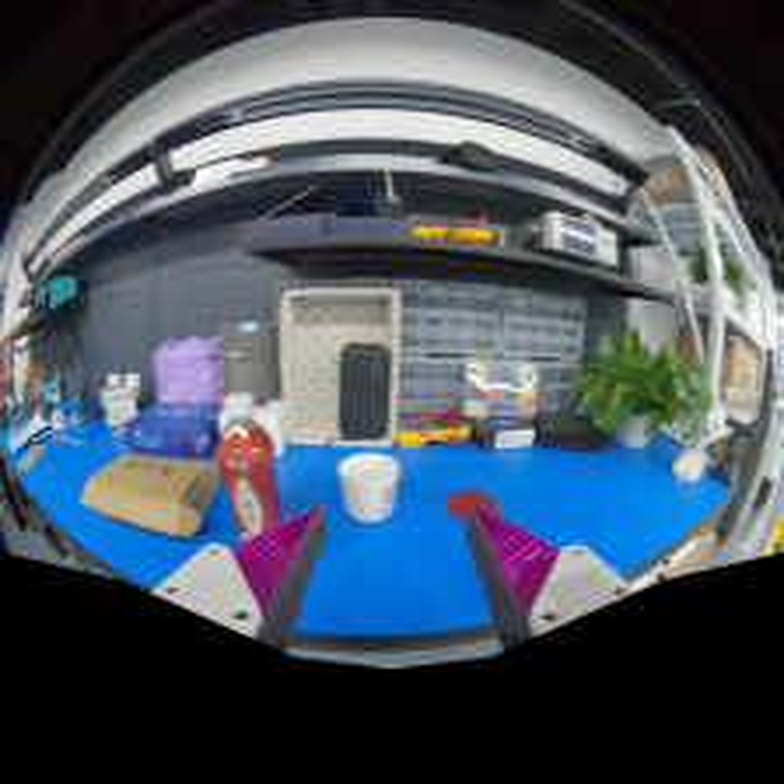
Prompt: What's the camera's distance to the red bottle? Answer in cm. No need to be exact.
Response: 28 centimetres

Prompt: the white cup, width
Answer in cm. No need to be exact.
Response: 8 centimetres

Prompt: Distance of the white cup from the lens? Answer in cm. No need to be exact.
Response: 41 centimetres

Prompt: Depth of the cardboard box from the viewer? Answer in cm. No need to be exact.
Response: 32 centimetres

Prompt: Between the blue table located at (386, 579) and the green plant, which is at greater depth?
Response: the green plant

